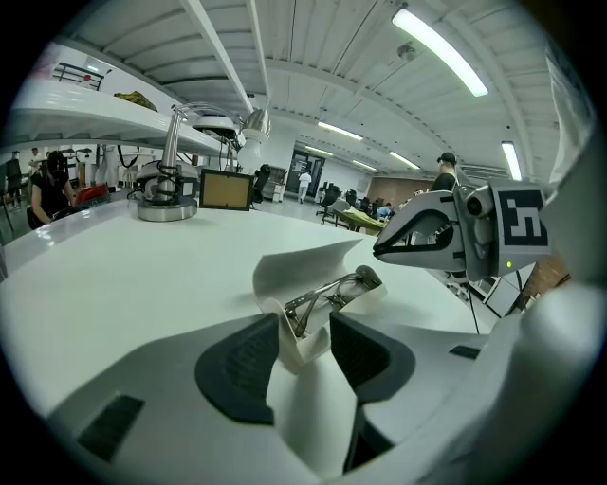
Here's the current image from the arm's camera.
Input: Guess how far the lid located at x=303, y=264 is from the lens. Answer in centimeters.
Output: About 16.1 centimeters.
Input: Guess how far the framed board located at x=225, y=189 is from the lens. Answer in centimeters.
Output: About 37.3 centimeters.
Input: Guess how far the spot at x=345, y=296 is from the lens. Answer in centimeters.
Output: About 16.3 centimeters.
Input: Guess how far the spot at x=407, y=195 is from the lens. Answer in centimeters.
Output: About 401.2 centimeters.
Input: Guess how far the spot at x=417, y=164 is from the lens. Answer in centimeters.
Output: About 360.0 centimeters.
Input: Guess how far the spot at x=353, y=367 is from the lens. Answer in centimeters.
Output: About 7.5 centimeters.
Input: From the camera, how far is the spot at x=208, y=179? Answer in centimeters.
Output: About 33.8 centimeters.
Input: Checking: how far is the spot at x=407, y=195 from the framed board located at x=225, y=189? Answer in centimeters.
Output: About 537.8 centimeters.
